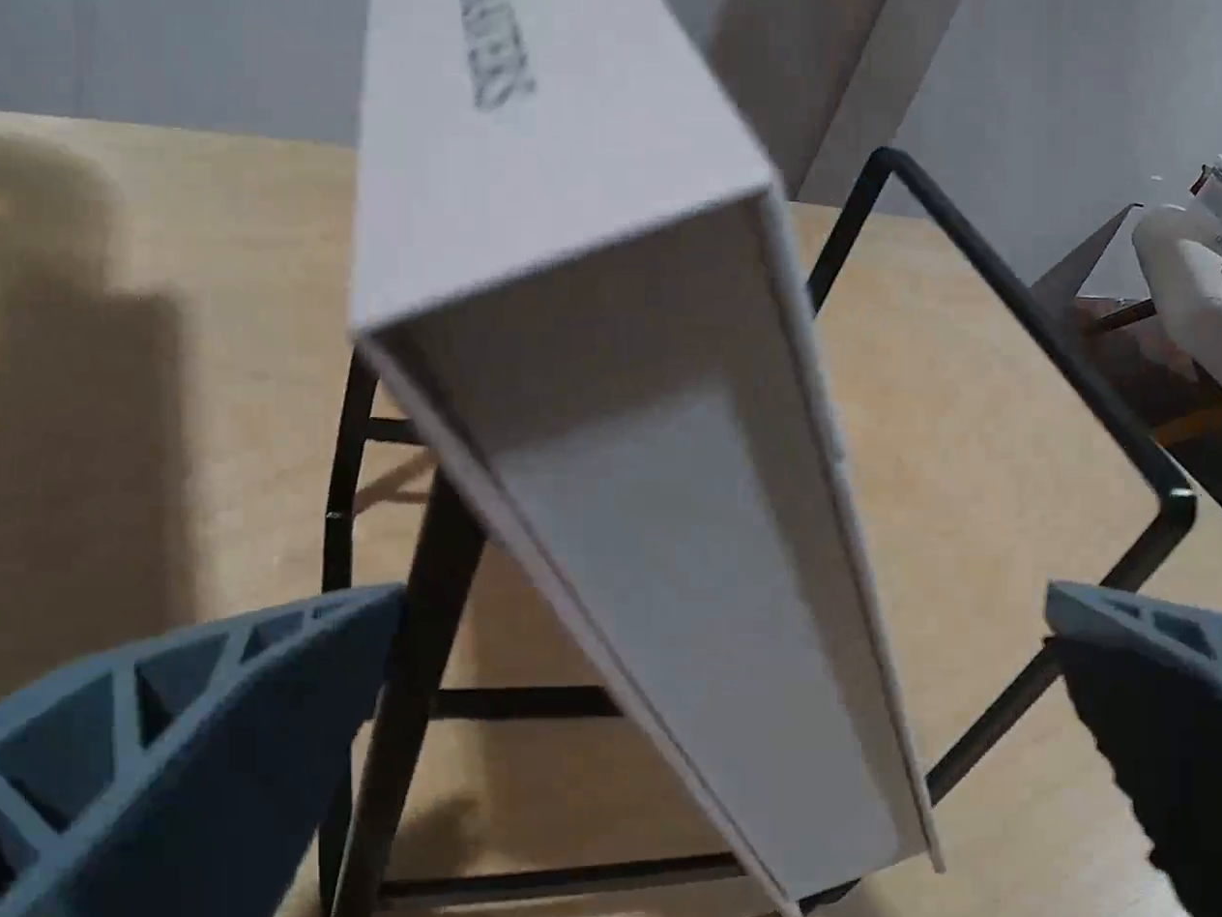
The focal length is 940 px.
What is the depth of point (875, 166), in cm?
22.6
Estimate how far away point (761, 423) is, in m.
0.082
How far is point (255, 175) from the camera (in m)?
0.364
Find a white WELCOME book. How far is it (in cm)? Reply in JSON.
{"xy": [604, 318], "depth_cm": 7.0}
